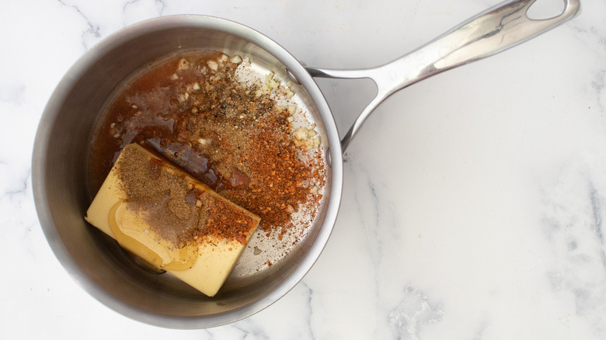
the pan rim at (55,117) measured width (centimetres): 16.4
real distance the pan rim at (55,117) to the stick of butter at (172,220) (centimetres): 8.4
the stick of butter at (172,220) aperture needed (centimetres): 5.5
length of the stick of butter at (172,220) (centimetres): 8.9
